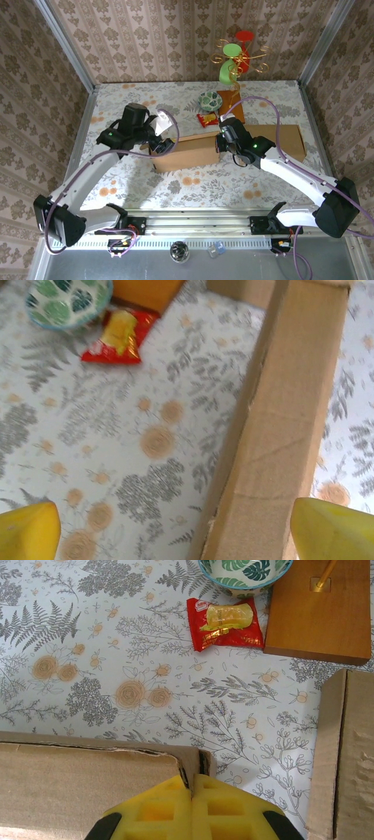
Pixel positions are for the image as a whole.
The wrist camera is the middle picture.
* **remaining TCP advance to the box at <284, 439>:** 2.6 in
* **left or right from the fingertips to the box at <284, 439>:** right
